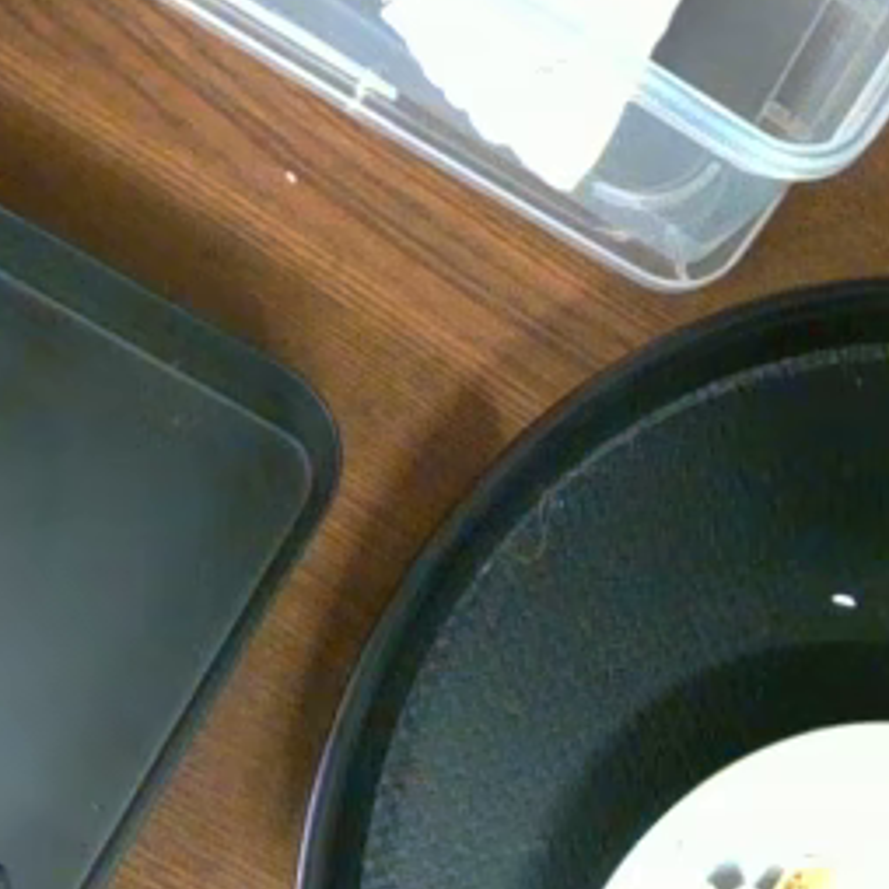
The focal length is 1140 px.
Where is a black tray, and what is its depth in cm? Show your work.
Pixel: (649, 610)
Opposite edges: (473, 502), (758, 745)
Size in the image = √((758 − 473)² + (745 − 502)²) = 375 px
Actual size ≈ 10.6 cm
Depth = focal length × actual size / size in the image = 1140 × 10.6 / 375 = 32.2 cm
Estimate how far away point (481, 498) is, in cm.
30.2
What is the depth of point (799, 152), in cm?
23.0
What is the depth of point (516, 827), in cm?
31.1
